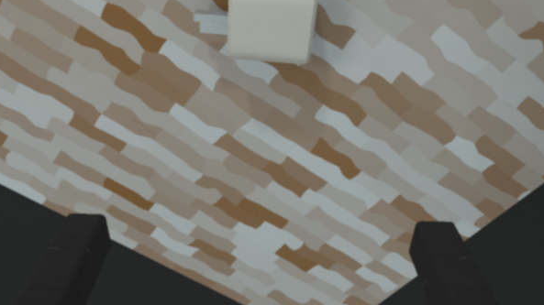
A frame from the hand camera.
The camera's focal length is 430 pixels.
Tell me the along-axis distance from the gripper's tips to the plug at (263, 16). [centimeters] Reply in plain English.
Close to 13.0 centimeters.
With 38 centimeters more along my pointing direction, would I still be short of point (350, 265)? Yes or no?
no
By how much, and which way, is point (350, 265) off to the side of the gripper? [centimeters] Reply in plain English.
It's 7.2 centimeters right.
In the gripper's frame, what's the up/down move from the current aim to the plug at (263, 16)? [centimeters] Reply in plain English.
Estimate: 1.8 centimeters up.
